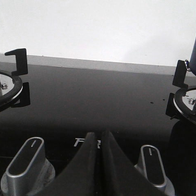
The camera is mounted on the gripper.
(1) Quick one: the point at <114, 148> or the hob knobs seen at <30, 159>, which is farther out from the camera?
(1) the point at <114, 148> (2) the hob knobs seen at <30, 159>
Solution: 2
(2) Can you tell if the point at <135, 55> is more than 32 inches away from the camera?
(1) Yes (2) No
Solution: 2
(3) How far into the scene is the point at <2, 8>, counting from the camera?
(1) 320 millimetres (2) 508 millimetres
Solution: 2
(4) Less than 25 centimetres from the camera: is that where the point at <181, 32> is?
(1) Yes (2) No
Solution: 2
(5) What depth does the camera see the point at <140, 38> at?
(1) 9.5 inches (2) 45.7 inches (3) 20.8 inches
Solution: 3
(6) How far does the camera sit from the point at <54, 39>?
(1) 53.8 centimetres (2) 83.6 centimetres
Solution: 1
